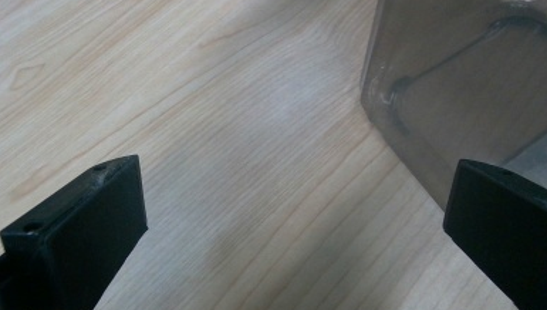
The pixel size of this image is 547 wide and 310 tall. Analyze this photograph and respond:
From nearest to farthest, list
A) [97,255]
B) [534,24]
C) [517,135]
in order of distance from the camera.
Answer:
[97,255] → [517,135] → [534,24]

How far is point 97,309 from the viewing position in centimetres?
12.2

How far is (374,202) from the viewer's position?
0.14 m

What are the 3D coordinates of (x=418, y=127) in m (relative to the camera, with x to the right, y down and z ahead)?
(0.069, -0.013, 0.149)

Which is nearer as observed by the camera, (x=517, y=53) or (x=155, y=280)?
(x=155, y=280)

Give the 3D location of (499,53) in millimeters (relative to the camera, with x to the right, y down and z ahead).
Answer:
(118, -53, 164)

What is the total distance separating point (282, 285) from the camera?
0.12 metres

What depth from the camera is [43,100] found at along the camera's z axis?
16.0 cm

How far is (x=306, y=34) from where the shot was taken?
171mm

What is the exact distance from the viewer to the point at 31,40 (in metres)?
0.17

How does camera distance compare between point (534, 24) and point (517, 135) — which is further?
point (534, 24)

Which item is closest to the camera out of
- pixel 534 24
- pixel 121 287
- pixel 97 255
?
pixel 97 255

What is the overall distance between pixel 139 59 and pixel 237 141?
7.6 centimetres

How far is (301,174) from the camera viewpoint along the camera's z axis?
0.14 meters

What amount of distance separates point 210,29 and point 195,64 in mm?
25

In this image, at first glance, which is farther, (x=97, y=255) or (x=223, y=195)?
(x=223, y=195)

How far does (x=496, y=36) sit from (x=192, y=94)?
0.17m

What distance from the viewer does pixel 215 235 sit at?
0.433 feet

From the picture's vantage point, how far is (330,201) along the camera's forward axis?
0.448 ft

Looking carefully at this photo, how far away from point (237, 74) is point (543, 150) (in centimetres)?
14.9

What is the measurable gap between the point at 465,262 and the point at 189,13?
0.19 meters

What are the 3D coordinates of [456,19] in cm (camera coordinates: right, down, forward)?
(10.0, -7.4, 17.1)

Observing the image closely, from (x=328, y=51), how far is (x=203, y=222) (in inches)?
4.29
